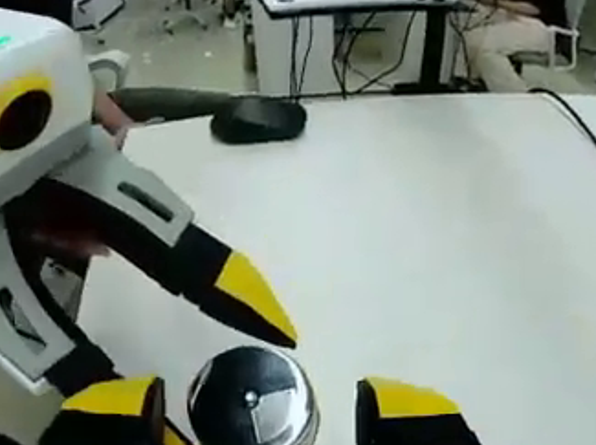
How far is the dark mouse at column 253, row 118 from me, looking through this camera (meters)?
From where the picture was taken, the dark mouse at column 253, row 118 is about 0.386 m away.
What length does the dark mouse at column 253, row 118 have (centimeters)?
Tip to tip, the dark mouse at column 253, row 118 measures about 9.7 cm.
